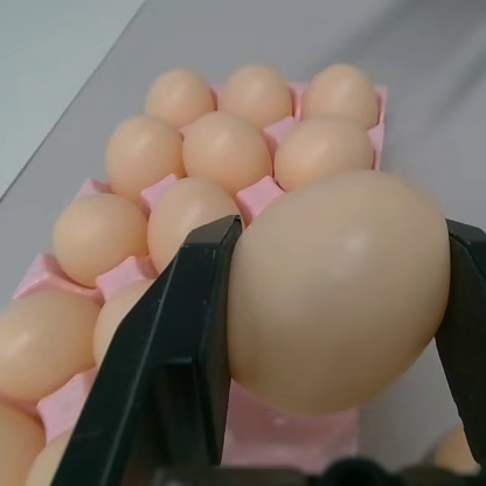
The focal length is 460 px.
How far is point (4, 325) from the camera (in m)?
0.148
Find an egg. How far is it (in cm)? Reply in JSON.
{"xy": [338, 287], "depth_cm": 7.5}
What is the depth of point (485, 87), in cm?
26.5
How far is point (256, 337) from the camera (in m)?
0.078
